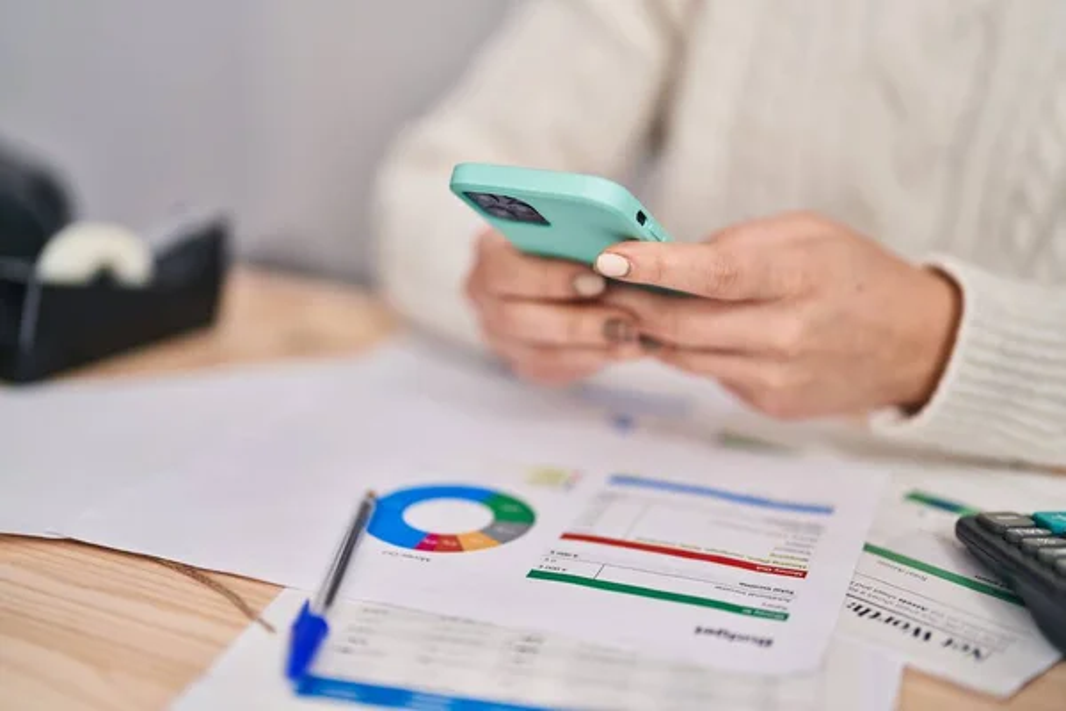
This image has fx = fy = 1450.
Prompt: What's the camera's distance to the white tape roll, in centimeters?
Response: 91.1 centimeters.

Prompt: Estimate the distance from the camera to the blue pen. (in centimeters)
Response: 60.5 centimeters.

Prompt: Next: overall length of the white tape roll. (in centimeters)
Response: 7.2 centimeters.

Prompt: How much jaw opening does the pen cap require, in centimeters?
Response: 1.2 centimeters.

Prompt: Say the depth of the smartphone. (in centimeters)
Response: 63.2 centimeters.

